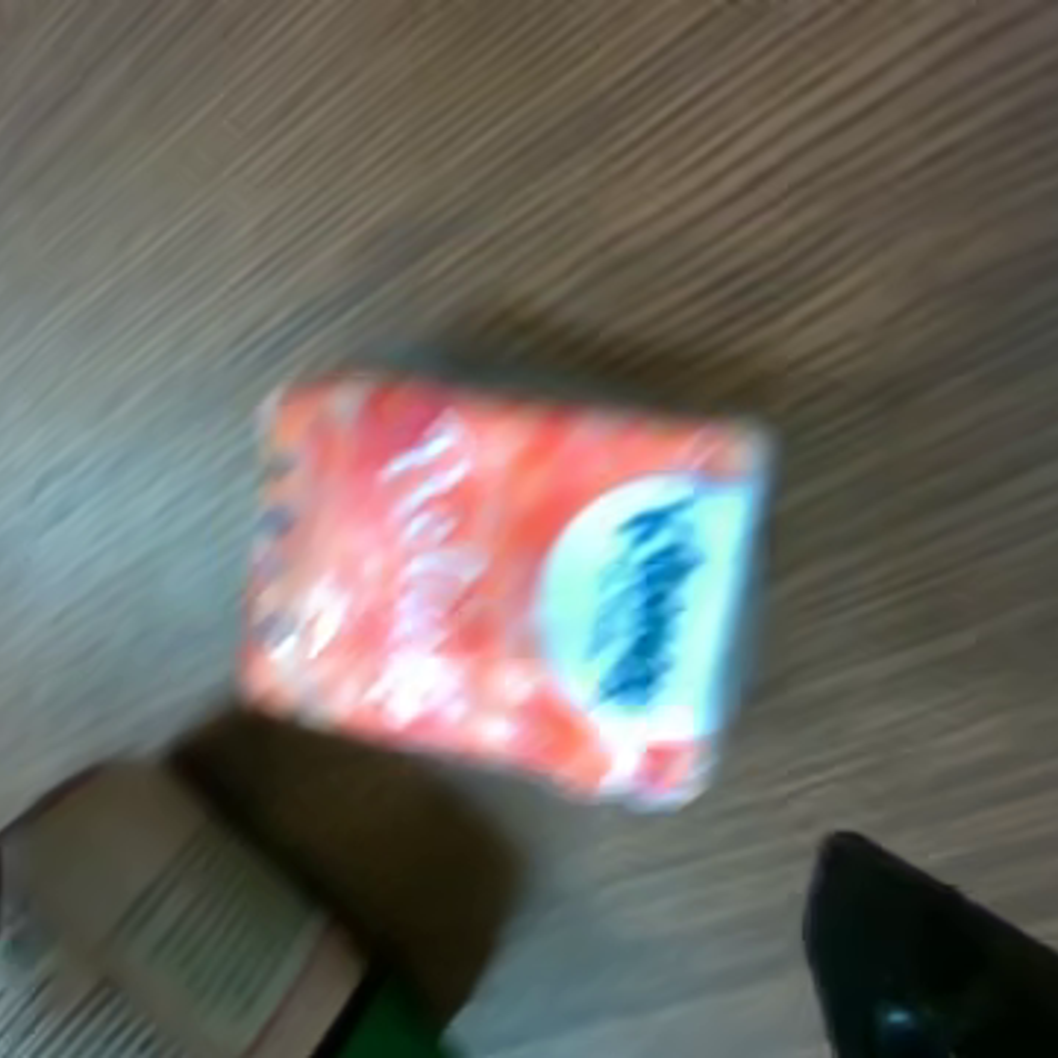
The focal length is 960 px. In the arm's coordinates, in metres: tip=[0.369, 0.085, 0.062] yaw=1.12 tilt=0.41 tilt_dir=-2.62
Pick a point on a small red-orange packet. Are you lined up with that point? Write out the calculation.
Small red-orange packet: at (498, 615)
Where the gripper would land: (510, 708)
Gap right in the image ≈ -0.002 m
Gap up in the image ≈ 0.014 m
Image right, in the arm's axes = (cos(yaw), sin(yaw)) = (cos(1.12), sin(1.12)) = (0.436, 0.900)
Image up, in the arm's axes = (-sin(yaw), cos(yaw)) = (-0.900, 0.436)
Move = gap right × image right + gap up × image up = -0.002 × (0.436, 0.900) + 0.014 × (-0.900, 0.436) = (-0.013, 0.004) m
New position = tip + move = (0.369, 0.085) + (-0.013, 0.004) = (0.356, 0.089) m
Distance to move = √((-0.013)² + 0.004²) = 0.014 m
Lined up (within 0.02 m)? 0.014 < 0.02, so yes
